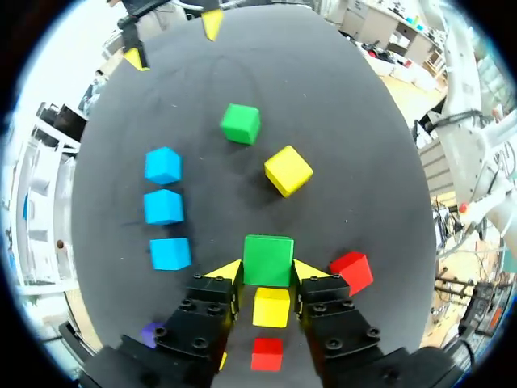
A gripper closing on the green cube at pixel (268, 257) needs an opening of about 3.2 cm.
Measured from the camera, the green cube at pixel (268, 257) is 10.2 cm away.
